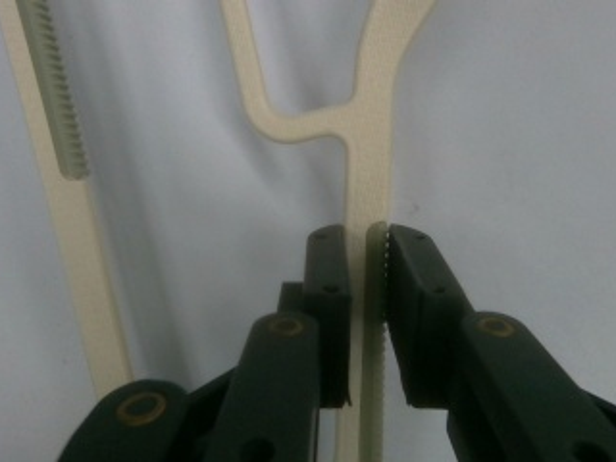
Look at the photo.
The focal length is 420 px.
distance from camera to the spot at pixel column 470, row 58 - 122 millimetres.
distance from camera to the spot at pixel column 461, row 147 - 125 millimetres.
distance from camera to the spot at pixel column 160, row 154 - 124 millimetres.
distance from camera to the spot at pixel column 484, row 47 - 121 millimetres.
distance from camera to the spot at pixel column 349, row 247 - 91 millimetres.
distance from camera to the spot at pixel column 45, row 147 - 95 millimetres.
